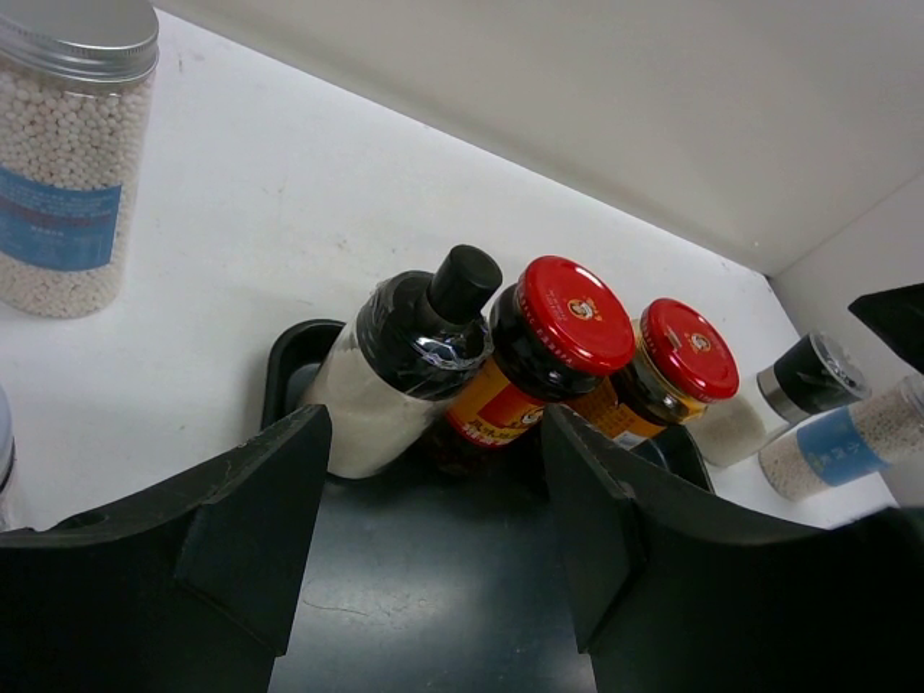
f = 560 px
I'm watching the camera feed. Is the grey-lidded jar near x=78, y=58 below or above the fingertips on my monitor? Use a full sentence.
The grey-lidded jar near x=78, y=58 appears above the fingertips in the camera image.

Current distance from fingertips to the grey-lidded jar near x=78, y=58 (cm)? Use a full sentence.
Right now, the grey-lidded jar near x=78, y=58 is 16.5 cm from the gripper tips.

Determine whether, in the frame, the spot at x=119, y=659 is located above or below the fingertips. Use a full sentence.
The spot at x=119, y=659 appears below the fingertips in the frame.

